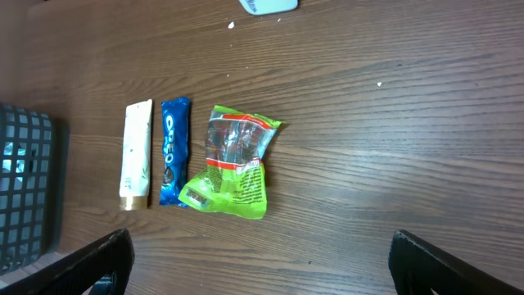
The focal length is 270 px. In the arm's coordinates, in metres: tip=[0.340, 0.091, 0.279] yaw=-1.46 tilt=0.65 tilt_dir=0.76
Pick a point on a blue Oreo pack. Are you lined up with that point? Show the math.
Blue Oreo pack: pixel (175, 107)
Where the gripper would land if lowered vertically: (350, 187)
Offset right in the image ≈ -0.293 m
Offset up in the image ≈ 0.131 m
Image right, in the arm's axes = (cos(yaw), sin(yaw)) = (cos(-1.46), sin(-1.46)) = (0.111, -0.994)
Image up, in the arm's axes = (-sin(yaw), cos(yaw)) = (0.994, 0.111)
Move = offset right × image right + offset up × image up = -0.293 × (0.111, -0.994) + 0.131 × (0.994, 0.111) = (0.098, 0.306) m
New position = tip + move = (0.340, 0.091) + (0.098, 0.306) = (0.438, 0.397) m
Length of the move = √(0.098² + 0.306²) = 0.321 m
Lined up (within 0.02 m)? 0.321 ≥ 0.02, so no
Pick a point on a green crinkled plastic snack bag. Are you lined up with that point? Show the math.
Green crinkled plastic snack bag: pixel (226, 188)
Where the gripper would land if lowered vertically: (350, 187)
Offset right in the image ≈ -0.171 m
Offset up in the image ≈ -0.005 m
Image right, in the arm's axes = (cos(yaw), sin(yaw)) = (cos(-1.46), sin(-1.46)) = (0.111, -0.994)
Image up, in the arm's axes = (-sin(yaw), cos(yaw)) = (0.994, 0.111)
Move = offset right × image right + offset up × image up = -0.171 × (0.111, -0.994) + (-0.005) × (0.994, 0.111) = (-0.024, 0.169) m
New position = tip + move = (0.340, 0.091) + (-0.024, 0.169) = (0.316, 0.260) m
Length of the move = √((-0.024)² + 0.169²) = 0.171 m
Lined up (within 0.02 m)? 0.171 ≥ 0.02, so no
